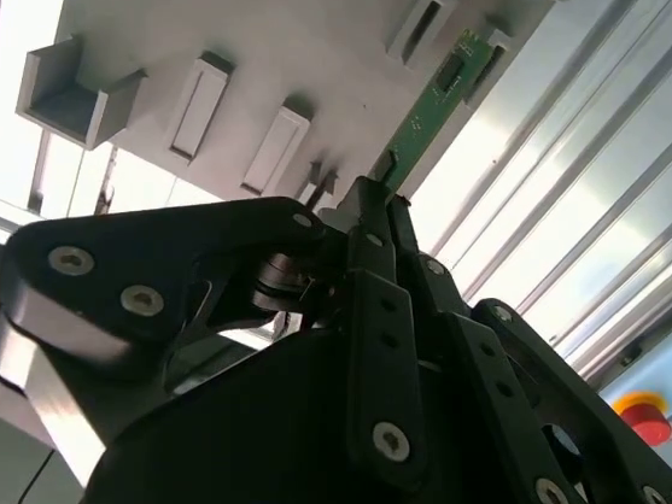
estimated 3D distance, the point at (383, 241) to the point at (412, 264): 1.1 cm
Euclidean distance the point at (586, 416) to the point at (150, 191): 26.8 cm
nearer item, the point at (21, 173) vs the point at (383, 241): the point at (383, 241)
